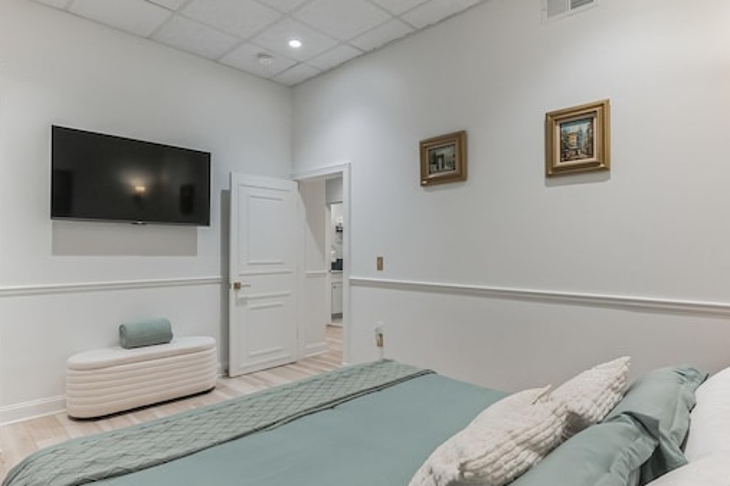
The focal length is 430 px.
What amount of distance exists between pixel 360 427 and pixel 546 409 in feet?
2.51

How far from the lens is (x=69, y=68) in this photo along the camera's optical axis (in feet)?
11.2

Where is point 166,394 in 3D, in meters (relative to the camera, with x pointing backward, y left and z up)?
(-3.48, 1.60, -1.23)

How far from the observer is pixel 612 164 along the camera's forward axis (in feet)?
8.32

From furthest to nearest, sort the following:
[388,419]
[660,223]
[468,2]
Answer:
[468,2] → [660,223] → [388,419]

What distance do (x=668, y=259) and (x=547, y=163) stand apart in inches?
35.9

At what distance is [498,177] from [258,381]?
9.33 feet

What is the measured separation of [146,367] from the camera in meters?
3.39

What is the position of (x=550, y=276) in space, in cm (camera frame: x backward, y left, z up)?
(-279, -123, -23)

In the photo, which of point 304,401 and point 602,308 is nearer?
point 304,401

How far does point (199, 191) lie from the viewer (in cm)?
402

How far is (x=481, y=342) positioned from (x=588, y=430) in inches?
85.7

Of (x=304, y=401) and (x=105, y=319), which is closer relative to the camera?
(x=304, y=401)

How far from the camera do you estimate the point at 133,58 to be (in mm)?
3748

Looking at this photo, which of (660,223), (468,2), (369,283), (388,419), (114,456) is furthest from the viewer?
(369,283)

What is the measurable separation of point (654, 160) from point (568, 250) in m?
0.70

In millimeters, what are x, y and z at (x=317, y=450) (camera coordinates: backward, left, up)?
(-1401, 155, -687)

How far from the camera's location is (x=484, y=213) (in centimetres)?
314

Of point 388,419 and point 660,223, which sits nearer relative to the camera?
point 388,419

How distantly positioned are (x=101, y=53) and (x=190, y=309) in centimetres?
229

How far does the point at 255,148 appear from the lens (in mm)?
4552

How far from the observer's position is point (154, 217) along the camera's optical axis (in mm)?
3744

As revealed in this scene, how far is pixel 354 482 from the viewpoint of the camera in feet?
3.99
